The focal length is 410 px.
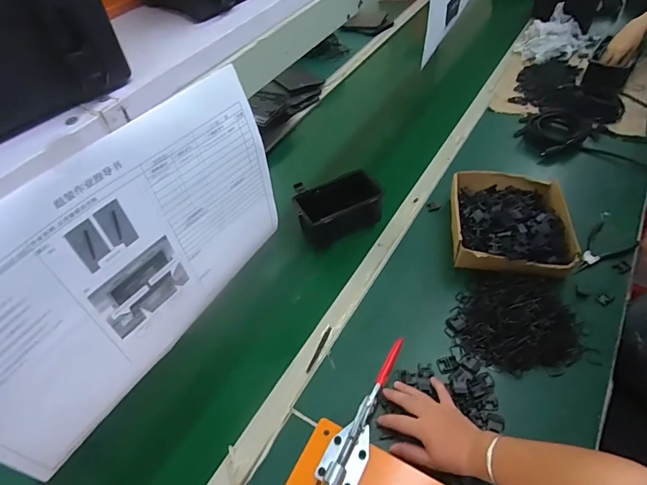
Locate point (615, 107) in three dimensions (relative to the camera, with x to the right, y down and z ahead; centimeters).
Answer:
(69.0, -31.9, 97.2)

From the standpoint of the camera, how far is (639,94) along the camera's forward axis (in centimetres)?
100.8

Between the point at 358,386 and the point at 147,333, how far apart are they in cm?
38.8

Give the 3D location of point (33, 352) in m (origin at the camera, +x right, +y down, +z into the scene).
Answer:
(-0.193, 0.073, 0.274)

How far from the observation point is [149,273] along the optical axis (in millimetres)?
333

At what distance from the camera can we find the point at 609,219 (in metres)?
0.802

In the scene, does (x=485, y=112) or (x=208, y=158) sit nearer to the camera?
(x=208, y=158)

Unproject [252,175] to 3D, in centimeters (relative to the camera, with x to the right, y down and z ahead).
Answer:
(-6.7, -6.2, 38.6)

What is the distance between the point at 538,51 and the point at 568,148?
15.24 inches

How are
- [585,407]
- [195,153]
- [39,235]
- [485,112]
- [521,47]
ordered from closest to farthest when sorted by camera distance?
1. [39,235]
2. [195,153]
3. [585,407]
4. [485,112]
5. [521,47]

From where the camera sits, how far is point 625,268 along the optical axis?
2.440ft

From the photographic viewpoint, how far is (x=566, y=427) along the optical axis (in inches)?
22.57

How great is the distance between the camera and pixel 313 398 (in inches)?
25.34

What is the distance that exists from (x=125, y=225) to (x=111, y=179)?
0.122 feet

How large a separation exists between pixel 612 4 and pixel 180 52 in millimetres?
1495

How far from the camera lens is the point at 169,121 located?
11.92 inches

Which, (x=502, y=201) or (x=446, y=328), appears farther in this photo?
(x=502, y=201)

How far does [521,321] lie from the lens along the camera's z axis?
638 millimetres

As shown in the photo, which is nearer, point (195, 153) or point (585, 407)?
point (195, 153)

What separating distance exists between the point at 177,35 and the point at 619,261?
80.7cm

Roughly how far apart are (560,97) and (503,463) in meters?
0.919

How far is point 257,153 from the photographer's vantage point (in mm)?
377

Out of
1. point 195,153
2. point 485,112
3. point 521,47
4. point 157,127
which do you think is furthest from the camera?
point 521,47
